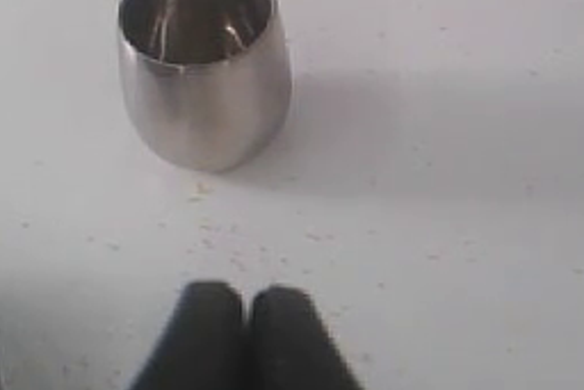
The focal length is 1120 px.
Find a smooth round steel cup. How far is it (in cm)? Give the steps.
Location: (199, 28)
Endpoints: (121, 78), (285, 51)
Size in the image = √((285 − 121)² + (78 − 51)²) = 166 px
Physical size ≈ 7.0 cm
Distance from the camera = focal length × physical size ÷ size in the image = 1120 × 7.0 ÷ 166 = 47.2 cm
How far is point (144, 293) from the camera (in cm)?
46.2
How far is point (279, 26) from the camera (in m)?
0.470
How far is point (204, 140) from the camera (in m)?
0.479
